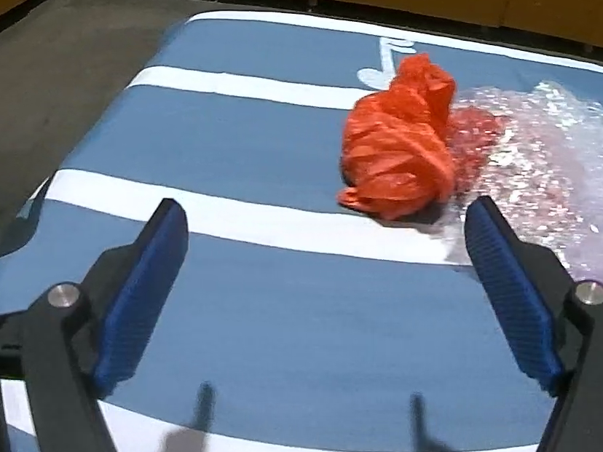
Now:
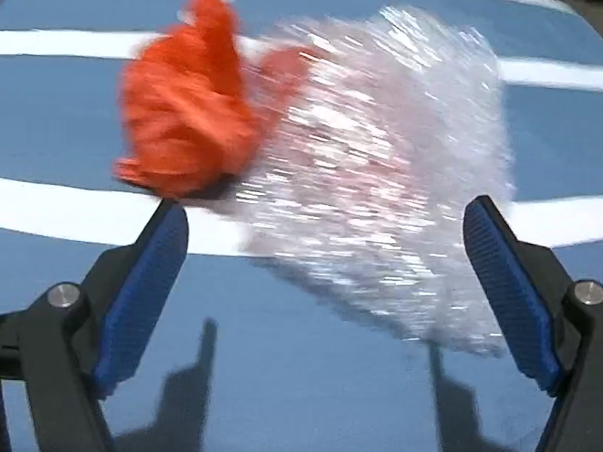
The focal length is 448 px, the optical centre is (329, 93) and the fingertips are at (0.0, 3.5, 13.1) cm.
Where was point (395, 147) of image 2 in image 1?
[561, 184]
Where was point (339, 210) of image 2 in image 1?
[528, 228]
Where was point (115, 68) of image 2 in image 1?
[307, 113]
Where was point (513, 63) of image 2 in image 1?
out of view
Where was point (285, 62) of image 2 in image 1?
[480, 119]
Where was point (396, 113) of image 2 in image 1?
[559, 160]
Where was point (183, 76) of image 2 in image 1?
[408, 123]
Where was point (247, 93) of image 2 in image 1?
[455, 141]
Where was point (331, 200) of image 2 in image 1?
[522, 221]
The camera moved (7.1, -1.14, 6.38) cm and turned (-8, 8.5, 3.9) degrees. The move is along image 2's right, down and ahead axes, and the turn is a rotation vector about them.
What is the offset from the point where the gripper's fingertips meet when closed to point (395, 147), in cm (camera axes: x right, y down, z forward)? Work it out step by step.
Match in image 1: (561, 184)
Lens distortion: too large to triangulate
Depth by eye ~ 17.8 cm
Right of the camera = (x - centre x) * depth / focal length = (395 - 329) * 17.8 / 448 = 2.6 cm
Down from the camera = (y - centre y) * depth / focal length = (147 - 93) * 17.8 / 448 = 2.1 cm
From the fingertips = (right, down, depth) - fingertips = (2.6, 2.1, 17.8) - (0.0, 3.5, 13.1) = (2.6, -1.4, 4.7) cm
If I closed now, would that point be between the fingertips? no
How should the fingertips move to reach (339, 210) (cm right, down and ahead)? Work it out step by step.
Match in image 1: (528, 228)
Lens distortion: too large to triangulate
Depth by eye ~ 16.9 cm
Right of the camera = (x - centre x) * depth / focal length = (339 - 329) * 16.9 / 448 = 0.4 cm
Down from the camera = (y - centre y) * depth / focal length = (210 - 93) * 16.9 / 448 = 4.4 cm
From the fingertips = (right, down, depth) - fingertips = (0.4, 4.4, 16.9) - (0.0, 3.5, 13.1) = (0.4, 0.9, 3.8) cm
If I closed now, would that point be between the fingertips? no
